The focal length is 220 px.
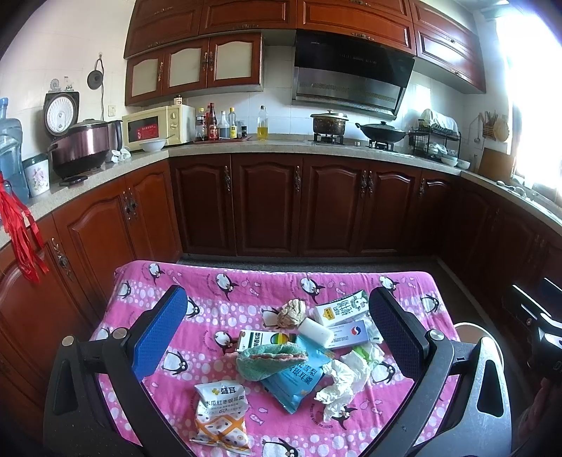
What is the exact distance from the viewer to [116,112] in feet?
3.64

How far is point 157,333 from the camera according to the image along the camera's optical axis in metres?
0.08

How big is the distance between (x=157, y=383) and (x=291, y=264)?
1.20 meters

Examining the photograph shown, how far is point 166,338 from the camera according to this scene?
8.6 cm

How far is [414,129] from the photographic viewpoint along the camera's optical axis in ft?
4.97

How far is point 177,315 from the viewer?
10.1 centimetres

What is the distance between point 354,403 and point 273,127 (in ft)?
5.62

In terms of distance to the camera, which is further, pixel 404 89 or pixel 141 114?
pixel 404 89

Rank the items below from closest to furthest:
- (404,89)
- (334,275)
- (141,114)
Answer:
(334,275) → (141,114) → (404,89)

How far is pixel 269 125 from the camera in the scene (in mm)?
1562

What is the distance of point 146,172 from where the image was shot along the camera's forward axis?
0.94m

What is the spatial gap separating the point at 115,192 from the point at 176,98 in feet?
2.97

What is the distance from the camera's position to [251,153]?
3.770ft

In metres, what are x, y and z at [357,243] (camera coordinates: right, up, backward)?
(0.542, -0.097, -1.415)

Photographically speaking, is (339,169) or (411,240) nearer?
(339,169)

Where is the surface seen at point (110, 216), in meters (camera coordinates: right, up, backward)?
(-0.671, 0.055, -0.683)

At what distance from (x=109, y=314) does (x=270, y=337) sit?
394 mm

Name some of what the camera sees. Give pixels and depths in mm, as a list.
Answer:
- blue snack packet (299, 381): 268 mm
- green cloth (270, 360): 269 mm
- bench (225, 281): 481 mm
- white-and-orange packet (221, 408): 236 mm
